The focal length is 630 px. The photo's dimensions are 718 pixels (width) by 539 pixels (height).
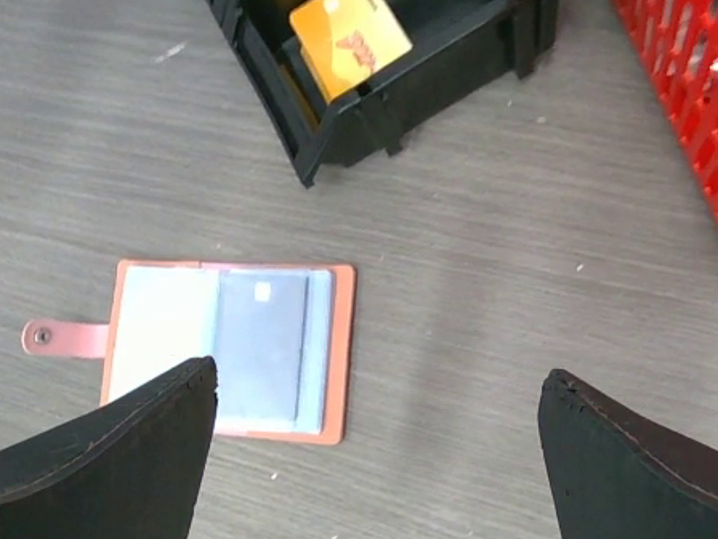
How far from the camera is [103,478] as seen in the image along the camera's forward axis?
9.2cm

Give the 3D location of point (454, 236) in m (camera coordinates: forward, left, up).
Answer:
(0.363, -0.055, 0.019)

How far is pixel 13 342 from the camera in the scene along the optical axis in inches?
16.67

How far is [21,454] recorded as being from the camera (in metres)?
0.09

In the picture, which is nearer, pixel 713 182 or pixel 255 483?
pixel 713 182

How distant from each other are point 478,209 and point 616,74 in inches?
4.37

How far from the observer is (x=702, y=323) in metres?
0.32

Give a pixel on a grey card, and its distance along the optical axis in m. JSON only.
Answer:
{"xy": [262, 344], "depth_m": 0.364}

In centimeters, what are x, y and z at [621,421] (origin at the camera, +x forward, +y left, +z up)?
(10.3, -4.4, -2.6)

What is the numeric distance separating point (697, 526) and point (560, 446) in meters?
0.06

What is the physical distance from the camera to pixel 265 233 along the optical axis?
0.39 metres

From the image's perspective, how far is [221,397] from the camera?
363mm

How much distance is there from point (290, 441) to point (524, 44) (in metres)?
0.26

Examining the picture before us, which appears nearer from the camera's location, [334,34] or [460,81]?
[460,81]

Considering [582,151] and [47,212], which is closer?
[582,151]

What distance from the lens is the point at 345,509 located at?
0.35 m

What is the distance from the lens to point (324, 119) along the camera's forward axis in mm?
319

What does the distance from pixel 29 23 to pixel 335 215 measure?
288mm
